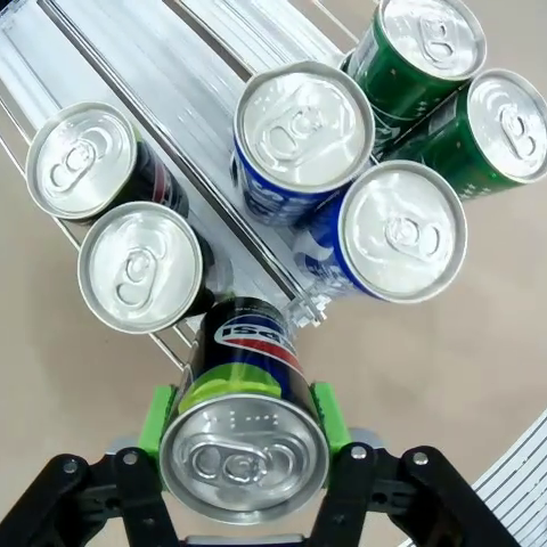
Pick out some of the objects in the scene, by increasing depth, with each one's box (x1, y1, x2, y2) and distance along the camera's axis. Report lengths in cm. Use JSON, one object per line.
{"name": "blue soda can", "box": [234, 62, 375, 226], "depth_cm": 14.0}
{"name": "blue soda can", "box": [294, 161, 467, 303], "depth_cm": 14.0}
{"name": "green soda can", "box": [344, 0, 487, 157], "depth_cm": 14.2}

